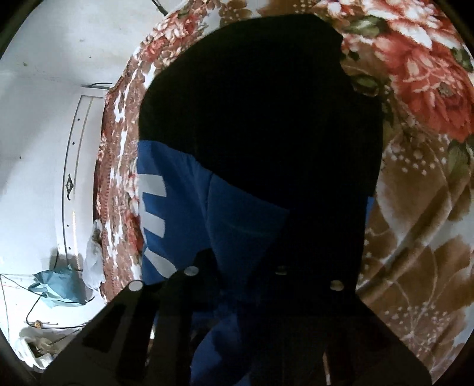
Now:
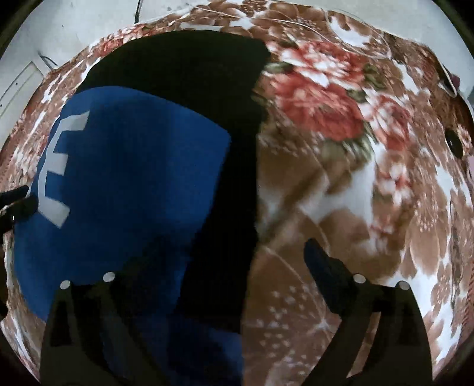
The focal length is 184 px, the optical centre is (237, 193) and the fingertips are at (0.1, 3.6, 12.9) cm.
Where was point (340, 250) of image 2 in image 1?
[444, 278]
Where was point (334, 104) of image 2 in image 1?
[450, 80]
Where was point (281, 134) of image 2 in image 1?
[409, 142]
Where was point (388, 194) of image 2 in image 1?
out of view
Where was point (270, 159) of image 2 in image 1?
[401, 179]
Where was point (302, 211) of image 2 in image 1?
[423, 245]
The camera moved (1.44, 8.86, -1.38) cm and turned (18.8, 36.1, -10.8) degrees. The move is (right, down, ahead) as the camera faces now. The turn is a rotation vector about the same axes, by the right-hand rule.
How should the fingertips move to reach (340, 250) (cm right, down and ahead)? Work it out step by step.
Same point in image 1: (444, 278)
Lens distortion: too large to triangulate
Estimated depth ~ 13.7 cm
Right of the camera ~ 9.1 cm
Down from the camera ~ 5.0 cm
From the fingertips = (right, down, depth) - fingertips = (9.1, 5.0, 13.7) - (0.1, 3.6, 12.9) = (9.0, 1.4, 0.8) cm
Between the fingers? no
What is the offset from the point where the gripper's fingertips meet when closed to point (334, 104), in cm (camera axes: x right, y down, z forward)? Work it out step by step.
Same point in image 1: (450, 80)
Lens distortion: too large to triangulate
Estimated depth ~ 21.2 cm
Right of the camera ~ 13.9 cm
Down from the camera ~ -12.6 cm
From the fingertips = (right, down, depth) - fingertips = (13.9, -12.6, 21.2) - (0.1, 3.6, 12.9) = (13.8, -16.2, 8.3) cm
Between the fingers? no
